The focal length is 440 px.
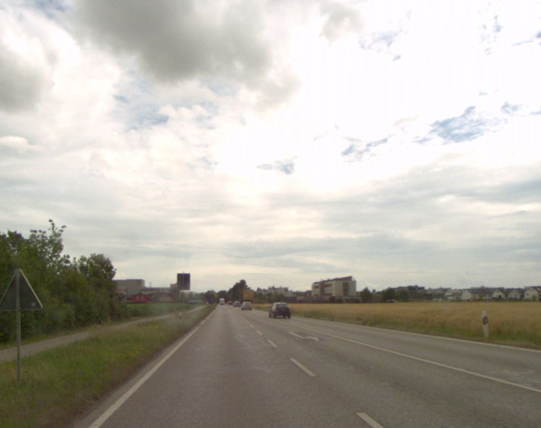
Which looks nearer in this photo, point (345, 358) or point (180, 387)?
point (180, 387)

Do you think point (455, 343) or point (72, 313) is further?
point (72, 313)

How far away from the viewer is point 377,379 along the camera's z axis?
8.89m

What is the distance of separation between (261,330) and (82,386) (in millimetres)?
16990

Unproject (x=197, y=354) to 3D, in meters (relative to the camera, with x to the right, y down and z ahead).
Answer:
(-2.36, 4.51, 13.37)

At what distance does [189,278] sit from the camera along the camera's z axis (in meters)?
40.4

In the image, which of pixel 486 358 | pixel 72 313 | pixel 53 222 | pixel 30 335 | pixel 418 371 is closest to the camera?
pixel 418 371

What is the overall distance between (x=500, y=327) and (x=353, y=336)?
5.51 metres

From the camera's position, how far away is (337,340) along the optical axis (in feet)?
57.1

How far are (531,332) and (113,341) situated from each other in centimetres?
1464

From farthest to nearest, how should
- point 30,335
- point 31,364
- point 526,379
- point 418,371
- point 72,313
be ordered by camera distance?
point 72,313
point 30,335
point 31,364
point 418,371
point 526,379

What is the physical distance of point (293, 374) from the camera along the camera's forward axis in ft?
31.1

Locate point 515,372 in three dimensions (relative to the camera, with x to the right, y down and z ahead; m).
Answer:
(5.19, 3.44, 9.54)

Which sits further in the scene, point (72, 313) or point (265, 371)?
point (72, 313)

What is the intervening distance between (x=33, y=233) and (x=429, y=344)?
24428 mm

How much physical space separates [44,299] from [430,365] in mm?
20175

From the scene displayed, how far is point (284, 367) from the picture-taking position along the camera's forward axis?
1052 centimetres

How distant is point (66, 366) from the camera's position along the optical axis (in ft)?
32.3

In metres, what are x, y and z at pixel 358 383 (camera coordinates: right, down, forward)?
(1.70, 3.33, 8.36)

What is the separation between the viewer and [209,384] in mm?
8281

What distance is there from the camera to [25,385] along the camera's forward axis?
7.03 metres

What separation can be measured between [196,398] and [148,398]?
85cm

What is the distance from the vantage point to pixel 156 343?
1479 centimetres
